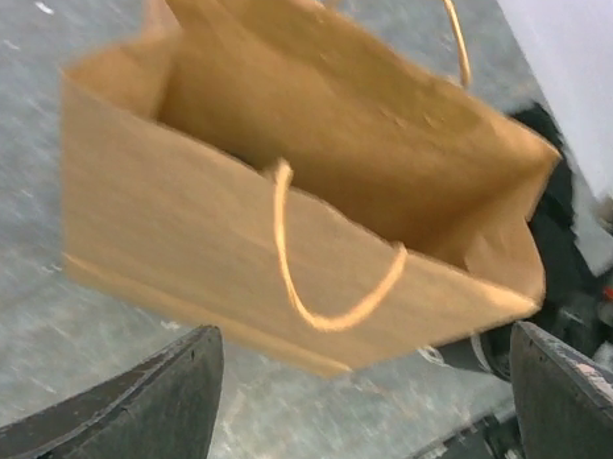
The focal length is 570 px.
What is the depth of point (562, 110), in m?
0.890
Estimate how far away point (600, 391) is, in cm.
9.8
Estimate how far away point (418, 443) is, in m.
0.595
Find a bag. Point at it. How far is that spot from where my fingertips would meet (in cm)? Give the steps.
Where the fingertips would meet: pixel (364, 338), depth: about 14.9 cm
Bag: pixel (266, 86), depth: about 36.7 cm
Ahead = object depth - fingertip depth = 36.7 - 14.9 = 21.8 cm
Right of the fingertips: about -6.6 cm
Down from the fingertips: about -13.5 cm
Distance = sqrt(ahead^2 + right^2 + down^2) = sqrt(21.8^2 + (-6.6)^2 + (-13.5)^2) = 26.5 cm
